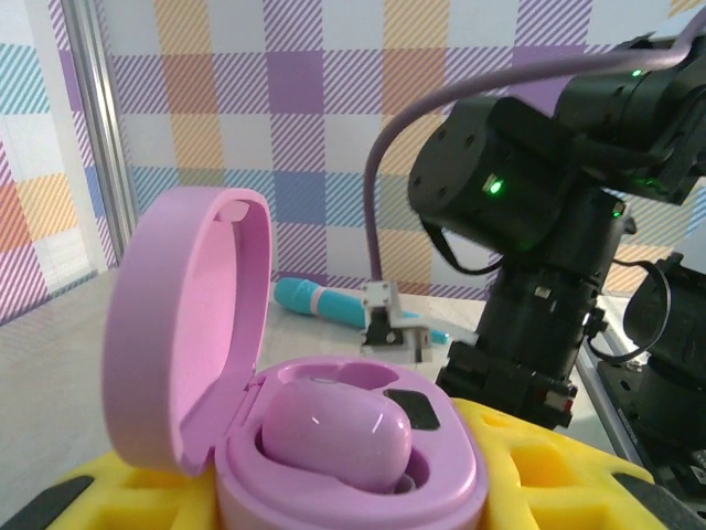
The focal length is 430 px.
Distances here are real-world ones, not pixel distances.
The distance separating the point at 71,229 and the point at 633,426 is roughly 797 millimeters.
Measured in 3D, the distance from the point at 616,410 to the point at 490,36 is 480 millimeters.
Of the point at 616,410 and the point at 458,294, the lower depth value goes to the point at 616,410.
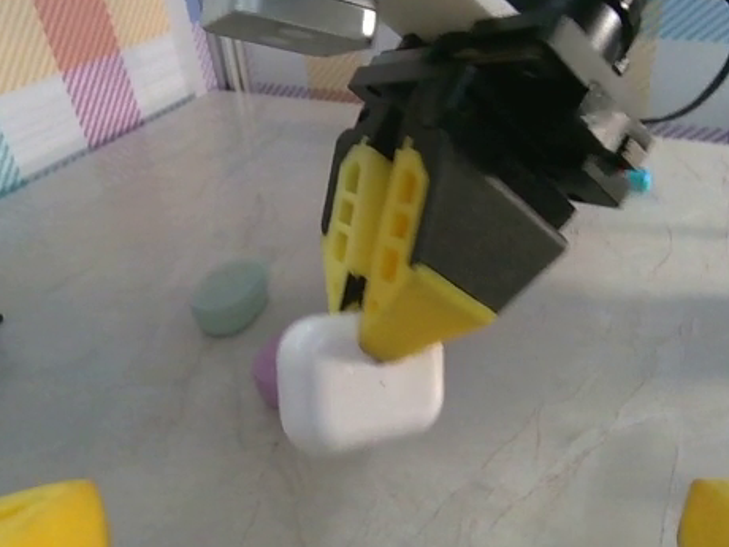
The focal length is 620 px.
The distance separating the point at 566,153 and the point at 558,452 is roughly 179 millimeters.
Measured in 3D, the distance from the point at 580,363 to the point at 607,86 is 225 millimeters.
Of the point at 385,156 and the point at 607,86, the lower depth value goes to the point at 607,86.
